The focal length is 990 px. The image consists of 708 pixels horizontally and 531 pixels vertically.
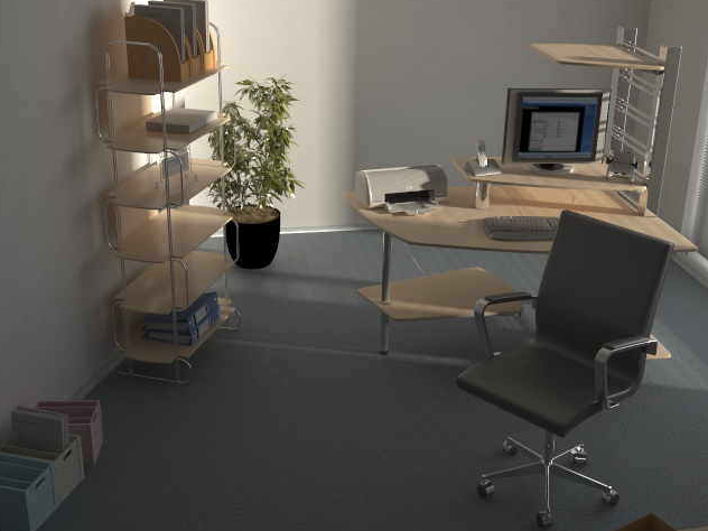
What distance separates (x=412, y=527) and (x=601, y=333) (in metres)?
1.03

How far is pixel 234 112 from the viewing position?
5.38 meters

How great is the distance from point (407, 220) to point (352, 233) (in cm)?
183

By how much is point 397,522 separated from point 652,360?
1.87 m

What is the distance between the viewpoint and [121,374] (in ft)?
15.6

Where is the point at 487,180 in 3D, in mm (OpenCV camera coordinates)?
(645, -407, 4744)

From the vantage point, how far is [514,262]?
6.09 m

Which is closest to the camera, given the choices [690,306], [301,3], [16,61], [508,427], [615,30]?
[16,61]

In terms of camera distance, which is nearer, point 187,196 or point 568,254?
point 568,254

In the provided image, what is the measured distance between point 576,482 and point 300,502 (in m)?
1.12

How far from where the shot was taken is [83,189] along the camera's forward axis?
439cm

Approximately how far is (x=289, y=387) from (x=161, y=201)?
1.04m

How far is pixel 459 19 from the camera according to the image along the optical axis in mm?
6140

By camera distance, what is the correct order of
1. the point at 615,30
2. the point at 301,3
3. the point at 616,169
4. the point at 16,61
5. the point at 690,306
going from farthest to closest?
the point at 615,30 → the point at 301,3 → the point at 690,306 → the point at 616,169 → the point at 16,61

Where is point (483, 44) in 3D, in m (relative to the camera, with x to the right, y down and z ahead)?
(0.82, -1.40, 6.23)

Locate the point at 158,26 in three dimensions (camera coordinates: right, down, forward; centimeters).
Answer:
(-82, -101, 424)

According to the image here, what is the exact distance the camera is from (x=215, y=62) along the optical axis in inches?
182

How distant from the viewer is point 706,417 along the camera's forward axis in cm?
447

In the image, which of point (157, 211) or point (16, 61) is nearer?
point (16, 61)

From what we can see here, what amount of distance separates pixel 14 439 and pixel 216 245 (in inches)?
98.5

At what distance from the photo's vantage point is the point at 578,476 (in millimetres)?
3879

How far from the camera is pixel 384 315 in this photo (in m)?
4.89

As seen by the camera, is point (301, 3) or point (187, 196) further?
point (301, 3)
